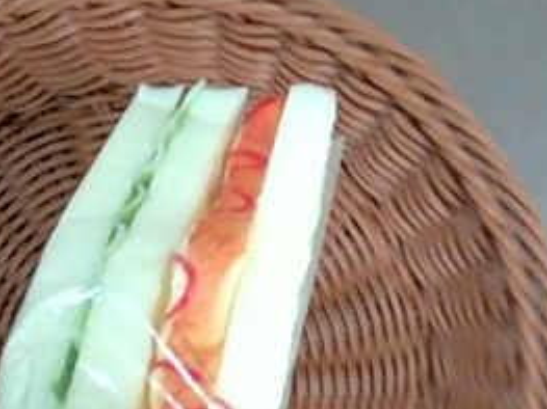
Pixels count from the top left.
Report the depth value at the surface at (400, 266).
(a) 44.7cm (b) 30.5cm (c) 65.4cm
b
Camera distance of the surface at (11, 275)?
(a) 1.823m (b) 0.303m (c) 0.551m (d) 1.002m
b
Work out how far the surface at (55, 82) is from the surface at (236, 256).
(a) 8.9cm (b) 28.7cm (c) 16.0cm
c
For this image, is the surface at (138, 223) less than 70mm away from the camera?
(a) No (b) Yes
a
